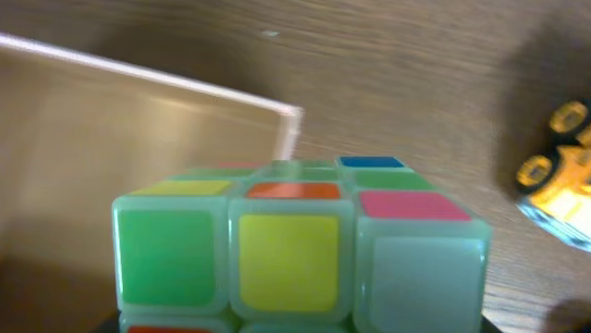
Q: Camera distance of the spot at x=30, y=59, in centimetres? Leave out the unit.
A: 25.0
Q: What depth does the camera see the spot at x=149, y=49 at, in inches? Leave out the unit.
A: 9.9
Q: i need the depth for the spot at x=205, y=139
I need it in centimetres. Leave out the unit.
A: 25.1
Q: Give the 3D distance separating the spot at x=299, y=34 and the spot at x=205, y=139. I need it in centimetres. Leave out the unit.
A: 10.2
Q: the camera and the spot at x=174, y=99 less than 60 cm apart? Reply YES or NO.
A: YES
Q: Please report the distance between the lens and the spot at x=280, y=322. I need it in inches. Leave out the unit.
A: 2.4
